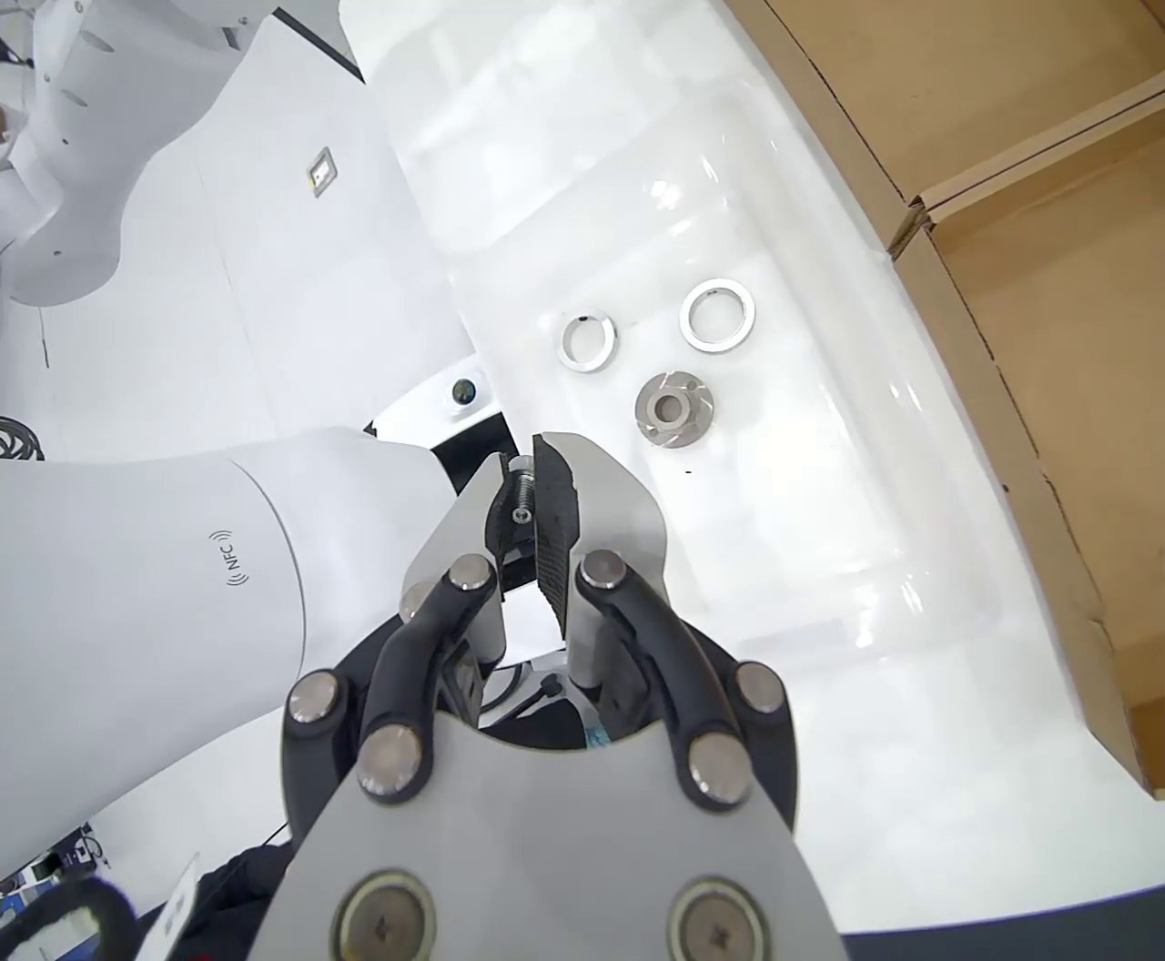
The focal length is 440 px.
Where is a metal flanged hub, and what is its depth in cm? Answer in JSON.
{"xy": [673, 405], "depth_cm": 30.7}
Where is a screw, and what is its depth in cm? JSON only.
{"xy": [528, 479], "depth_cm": 12.7}
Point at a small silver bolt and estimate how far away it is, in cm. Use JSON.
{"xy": [390, 752], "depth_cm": 5.7}
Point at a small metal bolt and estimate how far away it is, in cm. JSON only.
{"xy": [313, 695], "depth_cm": 7.0}
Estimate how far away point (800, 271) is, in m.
0.278
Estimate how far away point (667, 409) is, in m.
0.310
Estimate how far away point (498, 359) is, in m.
0.386
